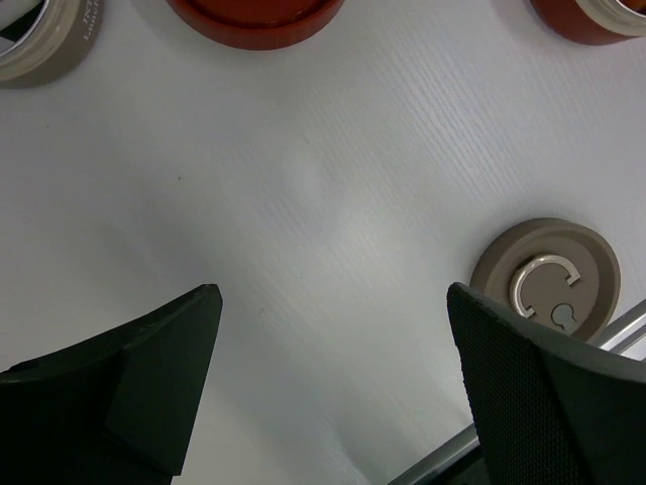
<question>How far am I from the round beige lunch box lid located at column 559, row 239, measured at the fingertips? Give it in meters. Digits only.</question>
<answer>0.222</answer>
